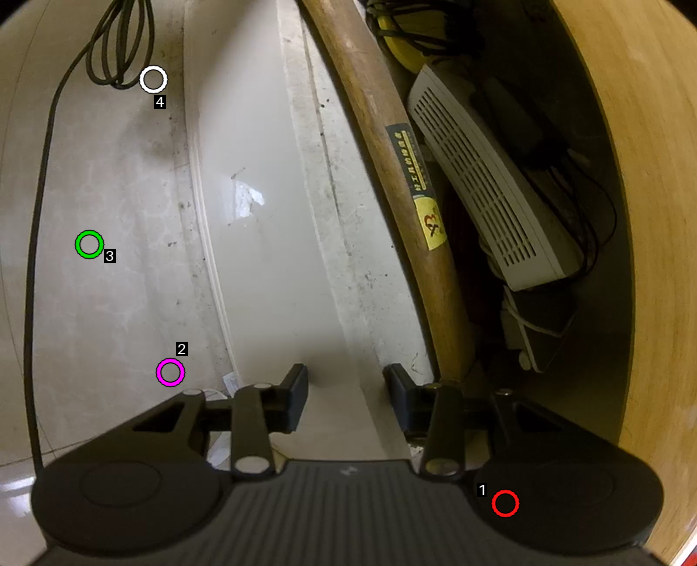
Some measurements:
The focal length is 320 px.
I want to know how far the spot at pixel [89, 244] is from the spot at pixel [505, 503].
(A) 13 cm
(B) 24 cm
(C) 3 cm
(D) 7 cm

B

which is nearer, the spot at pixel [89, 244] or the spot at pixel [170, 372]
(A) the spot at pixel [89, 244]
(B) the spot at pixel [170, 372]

A

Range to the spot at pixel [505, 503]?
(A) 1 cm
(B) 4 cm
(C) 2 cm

B

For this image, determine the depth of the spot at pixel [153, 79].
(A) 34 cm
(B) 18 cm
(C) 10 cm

B

